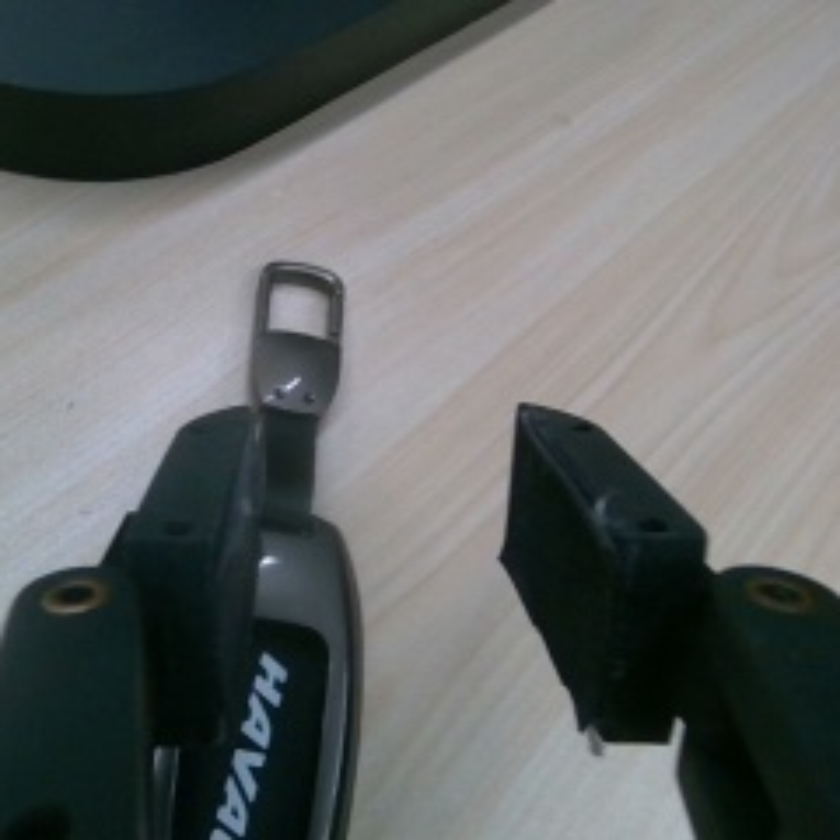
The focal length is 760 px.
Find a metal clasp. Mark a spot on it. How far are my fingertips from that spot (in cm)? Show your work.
Where the fingertips would meet: at (376, 470), depth ~ 11.4 cm
Metal clasp: at (292, 358), depth ~ 17.5 cm
Ahead = object depth - fingertip depth = 17.5 - 11.4 = 6.1 cm
Right of the fingertips ~ -1.4 cm
Down from the fingertips ~ -2.2 cm
Distance = sqrt(ahead**2 + right**2 + down**2) = sqrt(6.1**2 + (-1.4)**2 + (-2.2)**2) = 6.6 cm
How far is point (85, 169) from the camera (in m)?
0.18
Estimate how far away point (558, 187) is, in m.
0.23
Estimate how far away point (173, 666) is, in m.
0.07
